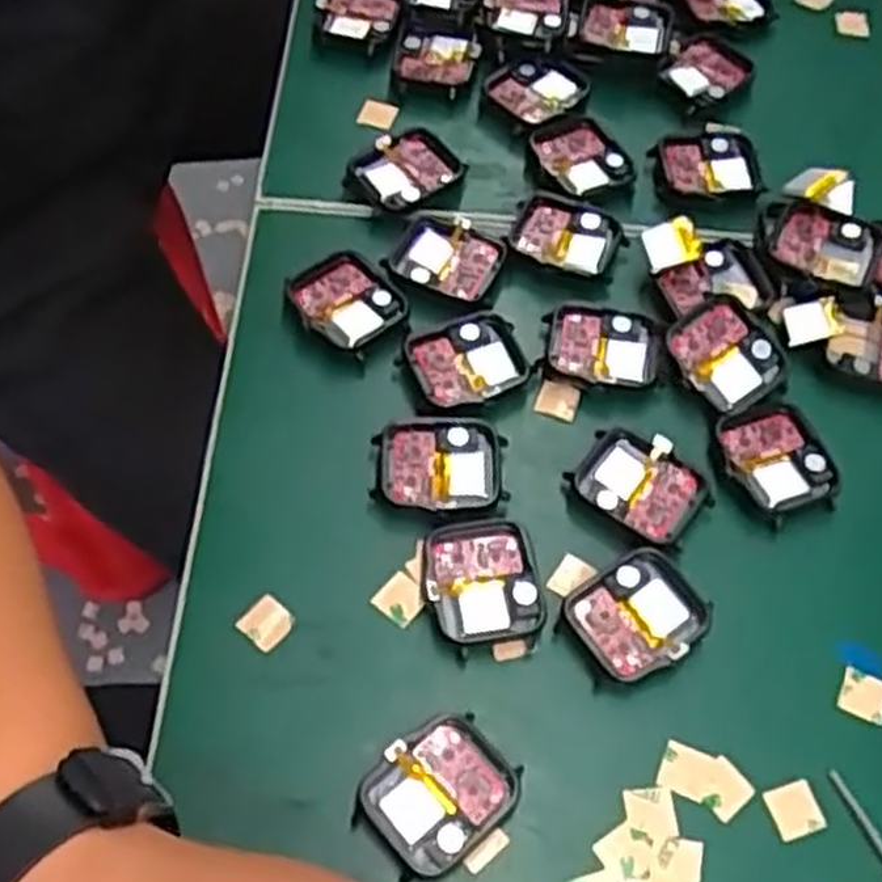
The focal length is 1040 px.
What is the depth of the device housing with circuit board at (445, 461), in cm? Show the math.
Endpoints: (375, 466), (501, 466)
Actual span ≈ 4.6 cm
Span in pixels = 501 - 375 = 126 px
Distance from the camera = focal length * actual span / span in pixels = 1040 * 4.6 / 126 = 38.0 cm
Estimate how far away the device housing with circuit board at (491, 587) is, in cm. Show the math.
Endpoints: (461, 521), (462, 658)
Actual span ≈ 4.7 cm
Span in pixels = sqrt((462 - 461)^2 + (658 - 521)^2) = 137 px
Distance from the camera = focal length * actual span / span in pixels = 1040 * 4.7 / 137 = 35.7 cm
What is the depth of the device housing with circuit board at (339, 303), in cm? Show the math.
Endpoints: (308, 267), (379, 340)
Actual span ≈ 4.0 cm
Span in pixels = sqrt((379 - 308)^2 + (340 - 267)^2) = 102 px
Distance from the camera = focal length * actual span / span in pixels = 1040 * 4.0 / 102 = 40.8 cm
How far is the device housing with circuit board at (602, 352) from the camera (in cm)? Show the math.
Endpoints: (544, 347), (661, 347)
Actual span ≈ 4.6 cm
Span in pixels = 661 - 544 = 117 px
Distance from the camera = focal length * actual span / span in pixels = 1040 * 4.6 / 117 = 40.9 cm
